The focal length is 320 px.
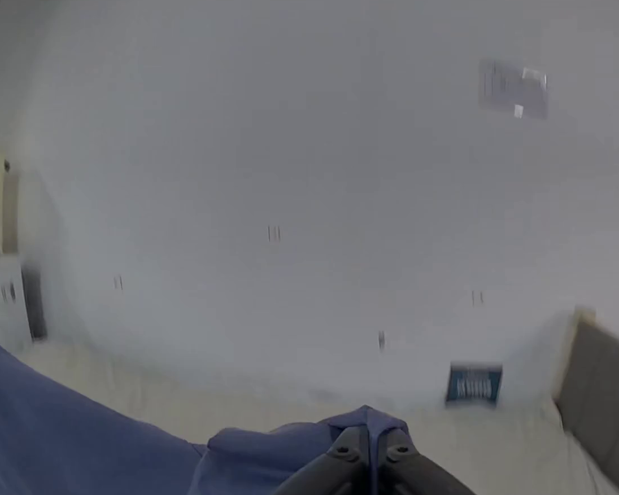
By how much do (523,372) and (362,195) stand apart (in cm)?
76.4

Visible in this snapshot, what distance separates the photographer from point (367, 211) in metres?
0.898

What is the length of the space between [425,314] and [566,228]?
528 mm

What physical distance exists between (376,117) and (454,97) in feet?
0.782

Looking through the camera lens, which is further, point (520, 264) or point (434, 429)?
point (520, 264)

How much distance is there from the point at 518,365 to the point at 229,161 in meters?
1.124

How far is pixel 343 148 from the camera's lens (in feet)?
2.950

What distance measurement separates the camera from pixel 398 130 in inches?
33.89

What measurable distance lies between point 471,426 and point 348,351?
42.9cm

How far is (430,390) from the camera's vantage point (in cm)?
88.6

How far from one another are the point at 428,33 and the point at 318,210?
25.65 inches

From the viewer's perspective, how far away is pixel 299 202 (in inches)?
37.03

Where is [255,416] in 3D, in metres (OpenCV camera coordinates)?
(-0.164, 0.451, 0.792)

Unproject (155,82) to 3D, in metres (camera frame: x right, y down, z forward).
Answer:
(-0.586, -0.609, 1.024)

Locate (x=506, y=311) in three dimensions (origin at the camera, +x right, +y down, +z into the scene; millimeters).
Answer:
(588, 183, 821)

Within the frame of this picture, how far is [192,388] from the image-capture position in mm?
921

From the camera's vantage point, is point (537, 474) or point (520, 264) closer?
point (537, 474)

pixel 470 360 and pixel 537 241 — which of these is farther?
pixel 470 360

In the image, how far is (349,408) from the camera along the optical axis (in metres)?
0.855

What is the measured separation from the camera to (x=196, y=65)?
0.983m

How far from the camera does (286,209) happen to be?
951 mm
